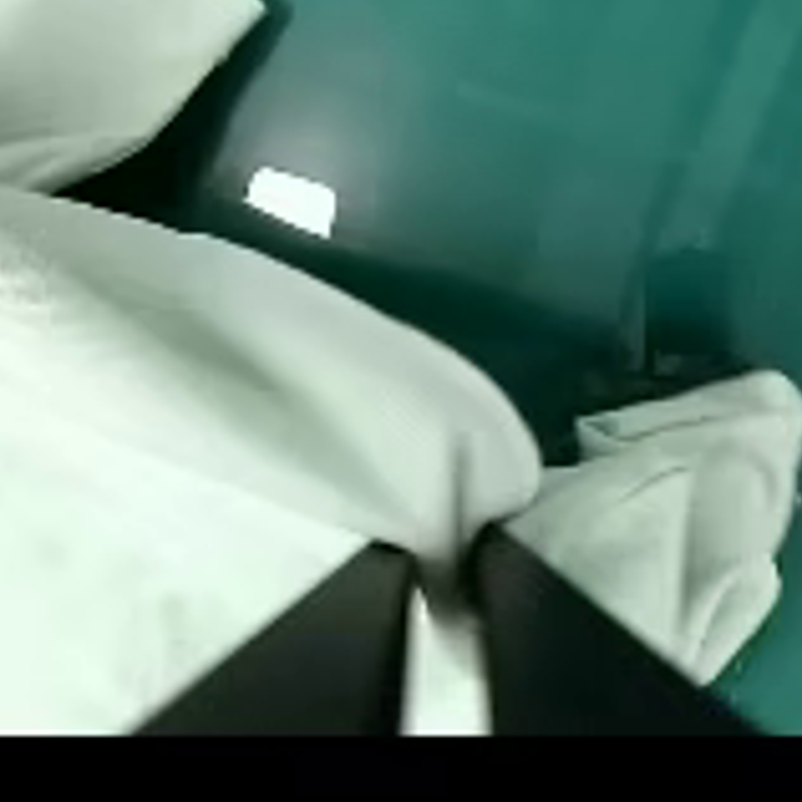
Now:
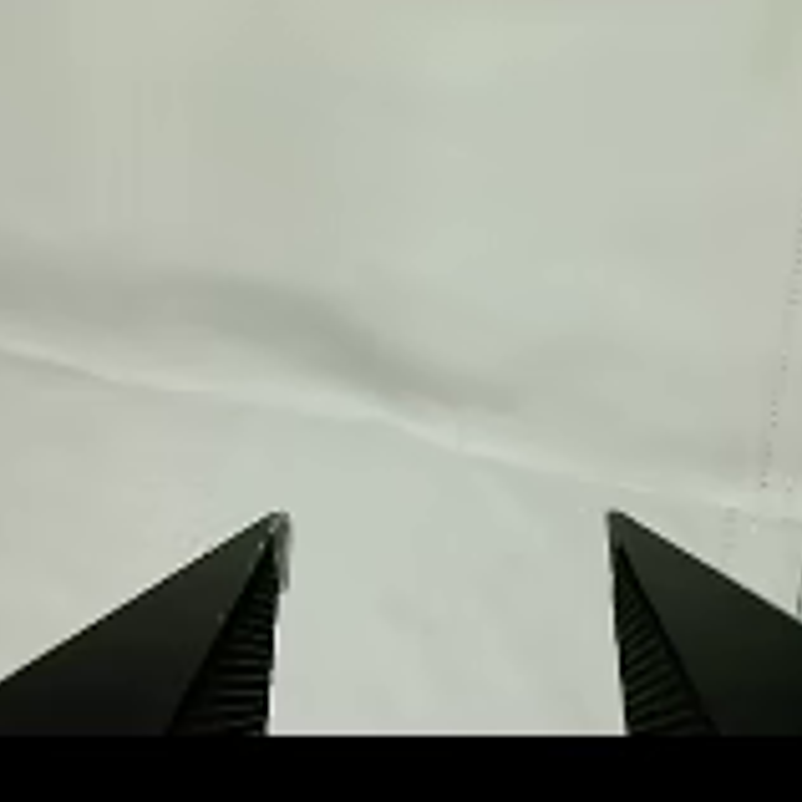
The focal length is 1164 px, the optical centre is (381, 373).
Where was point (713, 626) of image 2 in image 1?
on the gripper
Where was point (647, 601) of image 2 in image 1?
on the gripper
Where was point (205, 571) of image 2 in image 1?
on the gripper
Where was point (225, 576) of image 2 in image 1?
on the gripper
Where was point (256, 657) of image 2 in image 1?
on the gripper
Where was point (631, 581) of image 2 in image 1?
on the gripper
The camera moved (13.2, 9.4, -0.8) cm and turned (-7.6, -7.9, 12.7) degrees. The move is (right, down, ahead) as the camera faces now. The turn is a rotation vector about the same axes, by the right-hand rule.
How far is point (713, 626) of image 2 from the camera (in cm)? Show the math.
Same point in image 1: it moves with the camera, so can't triangulate
Estimated depth ≈ 12.5 cm
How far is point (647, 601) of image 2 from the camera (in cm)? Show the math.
Same point in image 1: it moves with the camera, so can't triangulate
Estimated depth ≈ 13.9 cm
